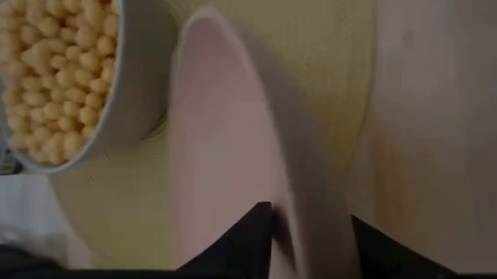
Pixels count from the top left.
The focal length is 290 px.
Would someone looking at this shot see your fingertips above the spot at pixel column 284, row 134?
no
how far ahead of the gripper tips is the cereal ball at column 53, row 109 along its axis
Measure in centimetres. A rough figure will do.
10 centimetres
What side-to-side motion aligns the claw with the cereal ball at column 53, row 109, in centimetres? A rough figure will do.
15 centimetres left
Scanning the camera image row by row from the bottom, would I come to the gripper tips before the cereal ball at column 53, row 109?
yes
